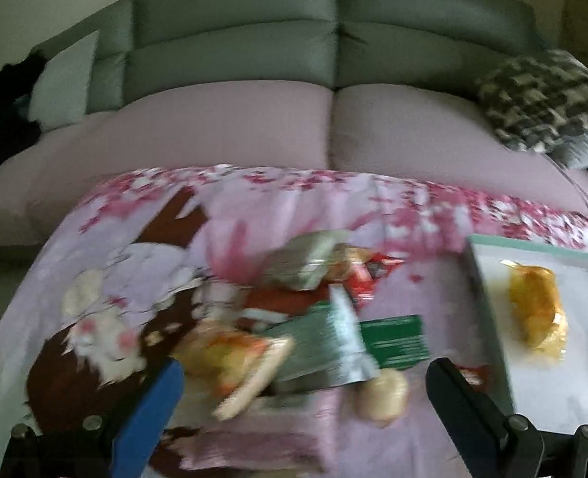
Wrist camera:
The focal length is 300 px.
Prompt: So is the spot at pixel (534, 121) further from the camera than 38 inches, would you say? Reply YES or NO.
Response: NO

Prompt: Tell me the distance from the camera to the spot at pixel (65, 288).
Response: Around 10.6 inches

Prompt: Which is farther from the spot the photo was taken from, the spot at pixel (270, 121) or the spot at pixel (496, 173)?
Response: The spot at pixel (270, 121)

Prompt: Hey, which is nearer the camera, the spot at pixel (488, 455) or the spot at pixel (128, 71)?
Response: The spot at pixel (488, 455)

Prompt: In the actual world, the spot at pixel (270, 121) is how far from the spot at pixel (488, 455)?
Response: Around 24.7 inches

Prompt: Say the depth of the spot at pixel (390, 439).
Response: Around 6.8 inches

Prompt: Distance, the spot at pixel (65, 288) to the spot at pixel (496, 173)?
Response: Around 26.4 inches

